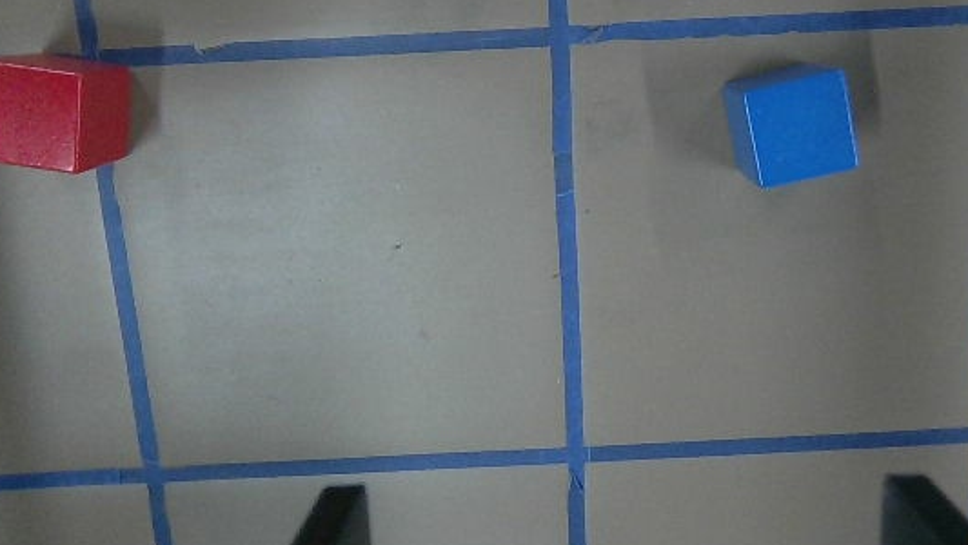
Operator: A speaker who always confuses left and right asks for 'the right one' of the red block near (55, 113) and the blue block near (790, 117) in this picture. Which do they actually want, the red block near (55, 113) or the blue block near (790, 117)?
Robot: The red block
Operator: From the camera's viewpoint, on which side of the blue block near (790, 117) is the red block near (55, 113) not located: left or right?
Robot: Right
